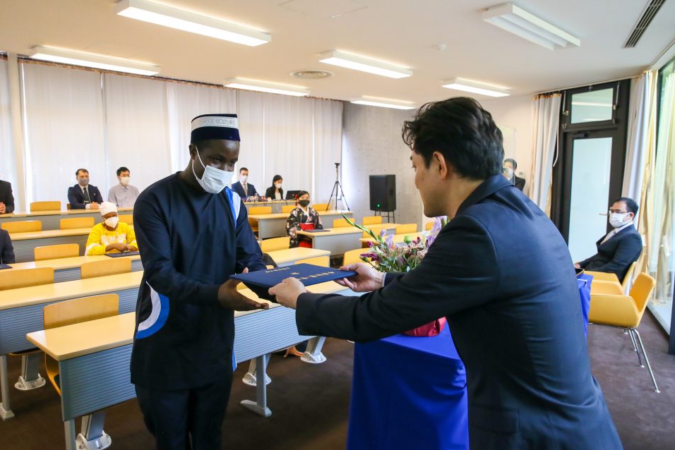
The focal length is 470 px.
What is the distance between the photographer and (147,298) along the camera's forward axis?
5.74ft

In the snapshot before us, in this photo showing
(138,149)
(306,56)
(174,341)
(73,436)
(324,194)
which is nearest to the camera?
(174,341)

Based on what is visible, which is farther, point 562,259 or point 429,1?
point 429,1

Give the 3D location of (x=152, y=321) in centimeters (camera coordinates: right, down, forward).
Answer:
(-69, 36, 174)

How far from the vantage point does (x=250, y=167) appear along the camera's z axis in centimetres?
1147

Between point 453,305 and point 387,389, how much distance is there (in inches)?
47.9

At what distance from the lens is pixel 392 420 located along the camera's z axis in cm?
206

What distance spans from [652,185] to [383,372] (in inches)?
234

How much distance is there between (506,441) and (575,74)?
25.9 feet

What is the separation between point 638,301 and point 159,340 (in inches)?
151

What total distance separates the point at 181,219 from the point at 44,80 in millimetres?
8637

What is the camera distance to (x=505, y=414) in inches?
41.8

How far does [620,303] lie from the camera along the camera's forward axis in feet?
12.2

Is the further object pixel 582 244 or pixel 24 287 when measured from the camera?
pixel 582 244

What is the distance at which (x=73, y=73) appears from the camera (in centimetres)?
882

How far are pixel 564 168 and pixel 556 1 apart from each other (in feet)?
16.6

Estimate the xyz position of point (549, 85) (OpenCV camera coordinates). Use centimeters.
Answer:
(377, -247, 853)

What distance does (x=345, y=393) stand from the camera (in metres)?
3.63

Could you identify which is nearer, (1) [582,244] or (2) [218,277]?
(2) [218,277]

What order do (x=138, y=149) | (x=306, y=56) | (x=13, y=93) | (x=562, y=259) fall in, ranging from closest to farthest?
1. (x=562, y=259)
2. (x=306, y=56)
3. (x=13, y=93)
4. (x=138, y=149)

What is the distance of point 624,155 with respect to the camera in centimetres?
780

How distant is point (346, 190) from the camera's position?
44.2ft

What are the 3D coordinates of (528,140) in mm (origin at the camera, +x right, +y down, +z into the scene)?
(3772, -1679, 9472)
